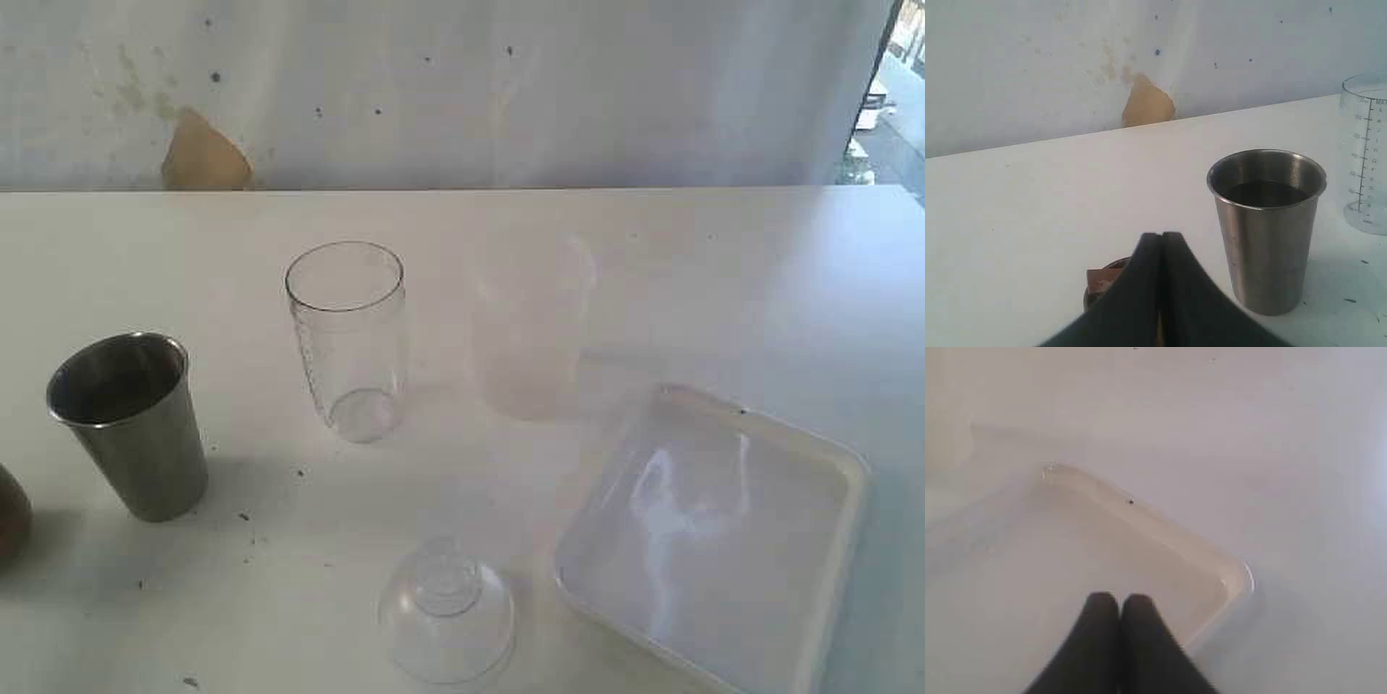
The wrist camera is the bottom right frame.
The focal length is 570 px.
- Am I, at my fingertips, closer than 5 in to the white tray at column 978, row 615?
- no
